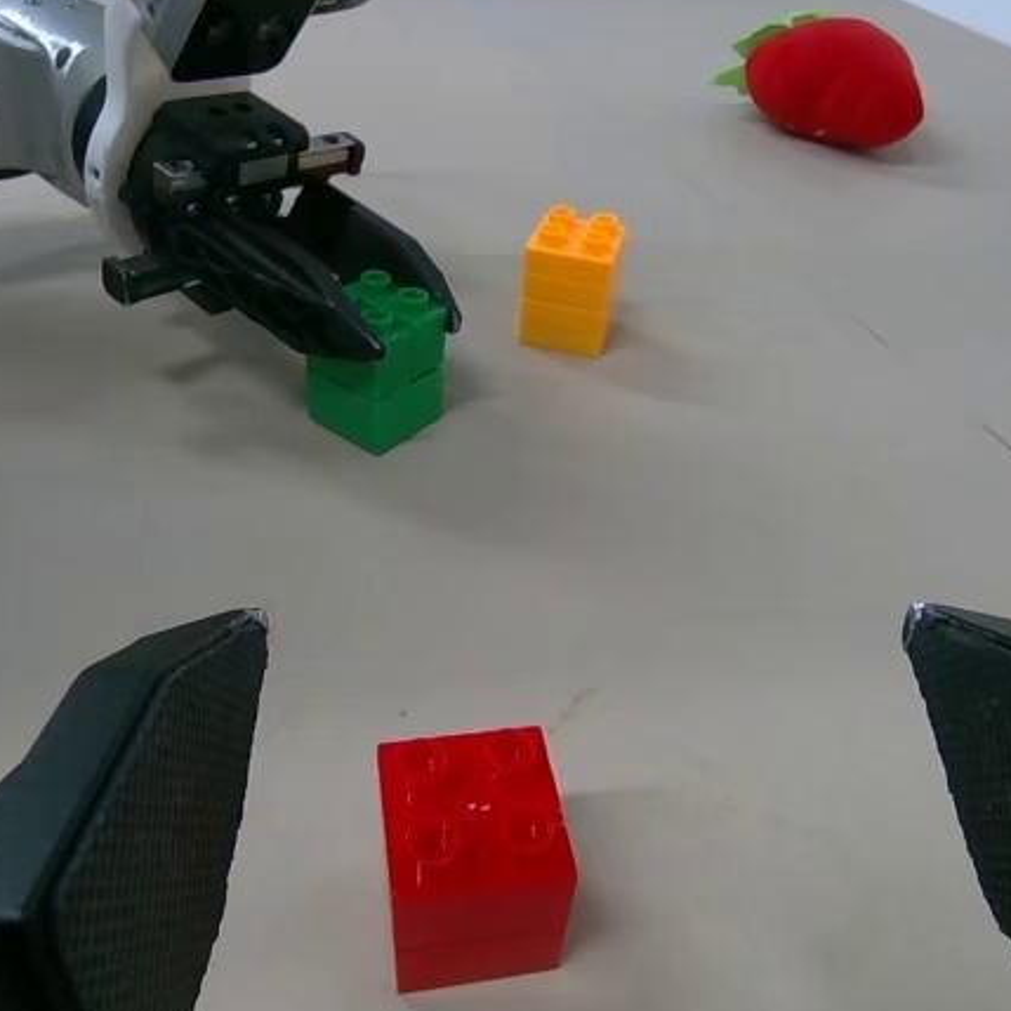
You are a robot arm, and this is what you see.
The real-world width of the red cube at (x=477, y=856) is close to 3 cm.
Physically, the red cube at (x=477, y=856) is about 4 cm in length.
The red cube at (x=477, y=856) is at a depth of 15 cm.
